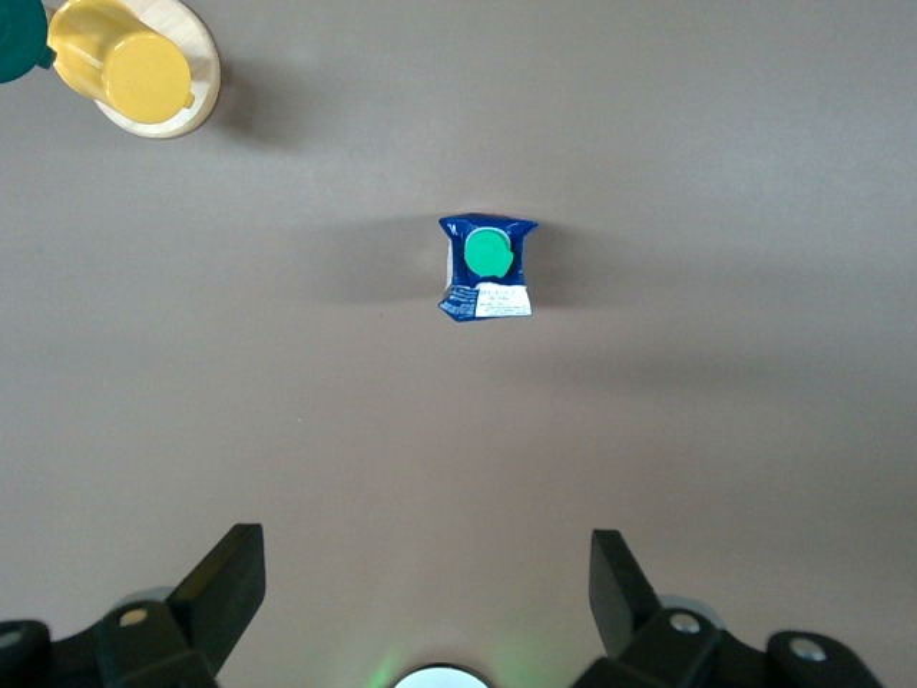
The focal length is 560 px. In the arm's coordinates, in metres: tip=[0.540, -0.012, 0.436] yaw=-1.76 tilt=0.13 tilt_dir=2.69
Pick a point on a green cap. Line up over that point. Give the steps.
Green cap: at (489, 257)
Spot straight below the gripper: (467, 320)
Gap right in the image ≈ 0.022 m
Gap up in the image ≈ 0.077 m
Image right, in the arm's axes = (cos(yaw), sin(yaw)) = (cos(-1.76), sin(-1.76)) = (-0.188, -0.982)
Image up, in the arm's axes = (-sin(yaw), cos(yaw)) = (0.982, -0.188)
Move = gap right × image right + gap up × image up = 0.022 × (-0.188, -0.982) + 0.077 × (0.982, -0.188) = (0.071, -0.036) m
Goal = tip + move = (0.540, -0.012) + (0.071, -0.036) = (0.611, -0.048) m
Distance to move = √(0.071² + (-0.036)²) = 0.080 m
Lined up to begin with (within 0.02 m)? 0.080 ≥ 0.02, so no
